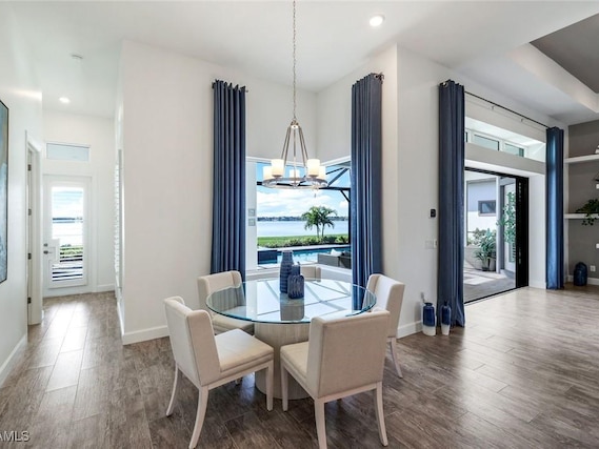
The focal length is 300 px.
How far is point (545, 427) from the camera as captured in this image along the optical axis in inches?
83.6

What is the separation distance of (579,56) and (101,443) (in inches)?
286

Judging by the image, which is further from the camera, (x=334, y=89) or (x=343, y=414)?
(x=334, y=89)

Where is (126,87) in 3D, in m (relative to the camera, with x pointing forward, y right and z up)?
(3.43, -1.98, 1.57)

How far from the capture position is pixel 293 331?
2.47 metres

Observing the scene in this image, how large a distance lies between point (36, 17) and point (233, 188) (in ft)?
8.61

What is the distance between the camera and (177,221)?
3746 mm

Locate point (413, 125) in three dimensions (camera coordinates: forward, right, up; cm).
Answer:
(380, 142, 124)

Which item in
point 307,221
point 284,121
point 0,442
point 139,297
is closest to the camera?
point 0,442

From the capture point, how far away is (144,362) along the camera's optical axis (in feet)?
9.90

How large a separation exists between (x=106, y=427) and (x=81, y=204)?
5040 millimetres

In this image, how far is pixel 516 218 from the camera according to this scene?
6.61 m

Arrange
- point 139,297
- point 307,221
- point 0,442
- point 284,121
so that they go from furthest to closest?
point 307,221 → point 284,121 → point 139,297 → point 0,442

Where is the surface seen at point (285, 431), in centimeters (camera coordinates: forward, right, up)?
(203, -9, -139)

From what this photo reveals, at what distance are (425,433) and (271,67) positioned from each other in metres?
4.36

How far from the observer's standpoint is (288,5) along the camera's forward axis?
2966 mm

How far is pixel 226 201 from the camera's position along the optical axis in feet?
12.8

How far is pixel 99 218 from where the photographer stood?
590 cm

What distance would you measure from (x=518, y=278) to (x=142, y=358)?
283 inches

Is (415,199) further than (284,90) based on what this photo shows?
No

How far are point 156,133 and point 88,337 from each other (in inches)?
103

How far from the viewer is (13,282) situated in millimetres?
3019

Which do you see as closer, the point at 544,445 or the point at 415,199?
the point at 544,445
